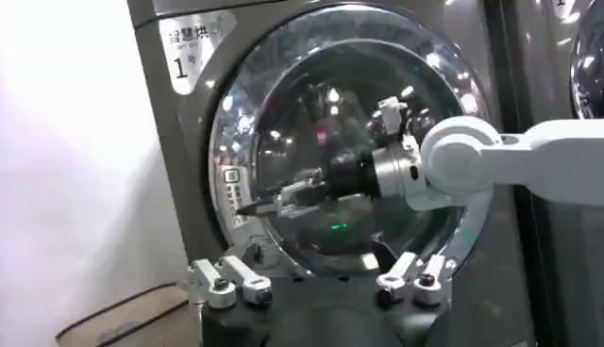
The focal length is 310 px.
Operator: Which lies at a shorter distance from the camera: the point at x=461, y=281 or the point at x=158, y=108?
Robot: the point at x=158, y=108
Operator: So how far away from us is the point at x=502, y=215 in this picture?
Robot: 661 mm
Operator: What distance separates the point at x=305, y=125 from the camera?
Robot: 566 mm
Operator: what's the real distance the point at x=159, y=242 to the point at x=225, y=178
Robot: 1009 mm
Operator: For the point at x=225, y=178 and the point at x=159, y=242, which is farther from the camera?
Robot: the point at x=159, y=242
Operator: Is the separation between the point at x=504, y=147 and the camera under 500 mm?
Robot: yes
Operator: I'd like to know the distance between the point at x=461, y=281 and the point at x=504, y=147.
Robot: 400 mm
